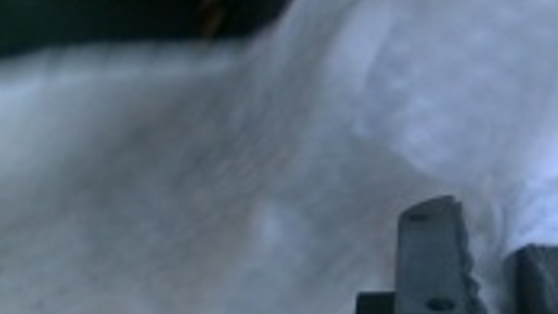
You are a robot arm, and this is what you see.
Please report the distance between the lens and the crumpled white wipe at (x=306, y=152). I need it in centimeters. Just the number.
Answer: 10.4
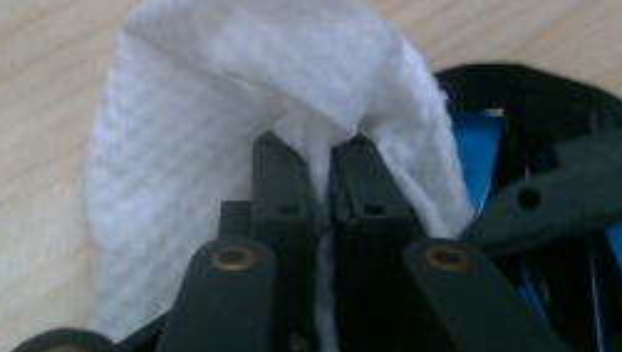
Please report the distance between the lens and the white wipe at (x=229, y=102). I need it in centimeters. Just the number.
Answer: 9.5
